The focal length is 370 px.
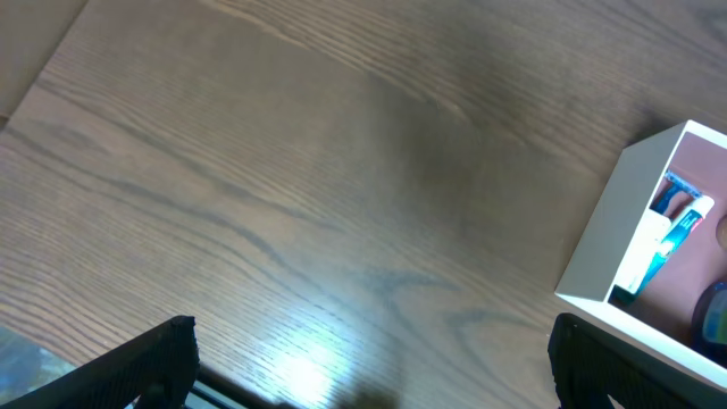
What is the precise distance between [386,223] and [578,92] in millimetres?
277

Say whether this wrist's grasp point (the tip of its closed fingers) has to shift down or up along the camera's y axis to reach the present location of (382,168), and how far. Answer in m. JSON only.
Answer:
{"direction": "up", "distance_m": 0.075}

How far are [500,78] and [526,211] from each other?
0.531 ft

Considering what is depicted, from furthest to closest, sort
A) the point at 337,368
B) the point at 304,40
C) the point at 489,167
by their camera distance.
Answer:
the point at 304,40, the point at 489,167, the point at 337,368

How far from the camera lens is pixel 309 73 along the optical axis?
0.45 metres

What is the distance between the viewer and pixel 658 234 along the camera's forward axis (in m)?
0.37

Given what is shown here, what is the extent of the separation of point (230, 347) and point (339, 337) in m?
0.12

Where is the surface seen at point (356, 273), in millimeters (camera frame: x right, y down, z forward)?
(-11, 76, 411)

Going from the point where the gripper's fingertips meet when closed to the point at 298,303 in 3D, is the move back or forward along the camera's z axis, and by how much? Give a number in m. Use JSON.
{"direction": "forward", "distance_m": 0.313}

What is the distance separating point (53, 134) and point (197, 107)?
17.9cm

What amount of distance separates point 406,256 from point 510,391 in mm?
180

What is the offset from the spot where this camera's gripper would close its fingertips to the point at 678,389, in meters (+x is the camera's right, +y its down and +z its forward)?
(0.051, -0.004, -0.037)

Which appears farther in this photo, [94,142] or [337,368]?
[94,142]

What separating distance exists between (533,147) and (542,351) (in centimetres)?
22.7

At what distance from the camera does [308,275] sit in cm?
41.2

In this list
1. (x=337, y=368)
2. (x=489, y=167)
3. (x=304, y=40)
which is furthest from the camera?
(x=304, y=40)

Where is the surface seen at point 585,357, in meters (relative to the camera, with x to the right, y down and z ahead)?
(0.046, 0.032, 0.076)

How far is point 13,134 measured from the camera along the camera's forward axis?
1.465ft

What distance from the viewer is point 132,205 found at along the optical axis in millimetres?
429

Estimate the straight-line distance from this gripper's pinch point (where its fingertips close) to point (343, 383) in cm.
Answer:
33.9

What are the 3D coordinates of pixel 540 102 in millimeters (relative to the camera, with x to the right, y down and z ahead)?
(206, -121, 435)

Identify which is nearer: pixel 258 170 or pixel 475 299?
pixel 475 299

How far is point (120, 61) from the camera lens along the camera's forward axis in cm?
45.7

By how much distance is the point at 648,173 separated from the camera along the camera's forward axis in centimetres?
35.0

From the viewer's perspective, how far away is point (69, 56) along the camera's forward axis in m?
0.46

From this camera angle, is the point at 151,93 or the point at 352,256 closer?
the point at 352,256

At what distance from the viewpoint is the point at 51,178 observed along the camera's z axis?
0.44m
